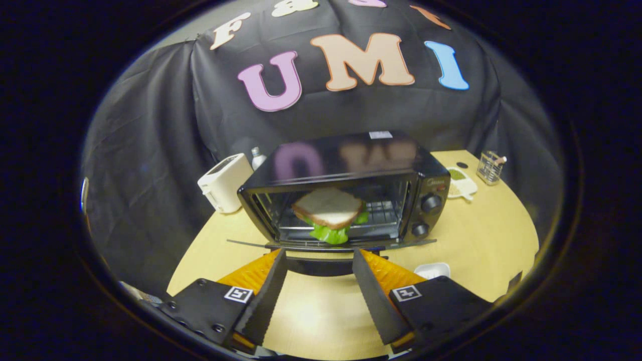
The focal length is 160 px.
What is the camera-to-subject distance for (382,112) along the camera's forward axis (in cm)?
56.6

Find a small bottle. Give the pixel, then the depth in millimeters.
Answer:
(257, 158), 477 millimeters

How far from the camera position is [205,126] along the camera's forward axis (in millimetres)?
616

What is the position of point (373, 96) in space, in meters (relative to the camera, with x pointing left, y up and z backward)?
(-0.189, 0.408, -0.529)

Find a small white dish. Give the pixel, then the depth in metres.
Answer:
(433, 269), 0.207 metres

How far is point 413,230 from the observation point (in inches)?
9.97

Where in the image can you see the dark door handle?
[318, 268]

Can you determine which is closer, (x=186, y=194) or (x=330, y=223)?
(x=330, y=223)

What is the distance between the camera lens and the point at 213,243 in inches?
14.93

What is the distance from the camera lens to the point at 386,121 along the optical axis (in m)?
0.585

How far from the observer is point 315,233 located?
267mm

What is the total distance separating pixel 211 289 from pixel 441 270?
322 millimetres

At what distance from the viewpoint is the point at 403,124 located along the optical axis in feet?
1.901

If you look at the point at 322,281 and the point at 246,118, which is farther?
the point at 246,118

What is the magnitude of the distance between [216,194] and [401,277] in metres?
0.524

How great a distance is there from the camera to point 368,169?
0.736 feet

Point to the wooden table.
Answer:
[481, 235]

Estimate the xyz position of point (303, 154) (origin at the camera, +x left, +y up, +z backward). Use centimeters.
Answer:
(4.3, 7.6, -32.2)

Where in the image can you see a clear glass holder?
(489, 168)

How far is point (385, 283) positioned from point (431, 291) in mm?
31

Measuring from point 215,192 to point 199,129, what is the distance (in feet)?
1.656

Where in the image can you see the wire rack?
[381,213]

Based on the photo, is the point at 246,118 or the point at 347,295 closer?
the point at 347,295
